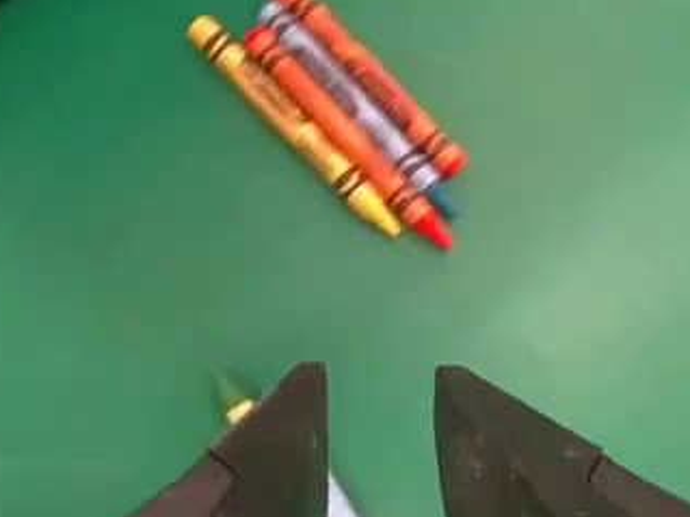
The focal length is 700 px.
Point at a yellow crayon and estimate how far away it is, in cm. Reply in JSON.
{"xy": [219, 48], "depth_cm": 22.1}
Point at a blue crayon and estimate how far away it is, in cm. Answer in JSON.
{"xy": [412, 161], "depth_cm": 21.7}
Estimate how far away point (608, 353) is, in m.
0.215
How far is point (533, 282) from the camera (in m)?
0.218
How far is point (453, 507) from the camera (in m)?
0.095
